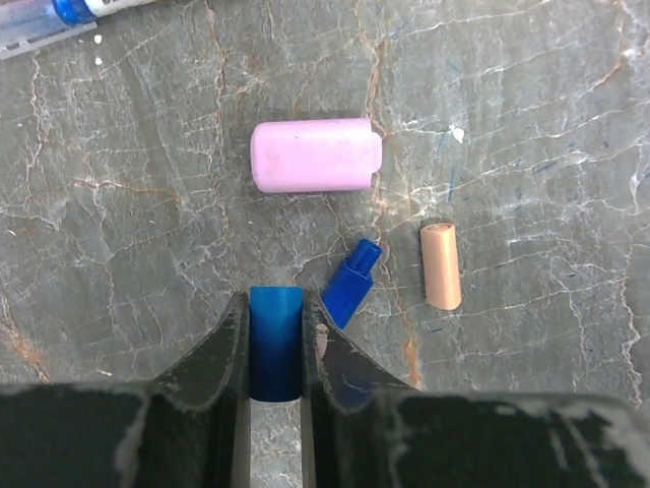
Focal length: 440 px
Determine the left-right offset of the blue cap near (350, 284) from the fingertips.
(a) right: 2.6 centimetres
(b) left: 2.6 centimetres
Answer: a
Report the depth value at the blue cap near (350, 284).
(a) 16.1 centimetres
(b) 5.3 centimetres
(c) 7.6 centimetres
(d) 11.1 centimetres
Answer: a
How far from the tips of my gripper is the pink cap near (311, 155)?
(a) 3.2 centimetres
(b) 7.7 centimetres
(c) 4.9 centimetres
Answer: c
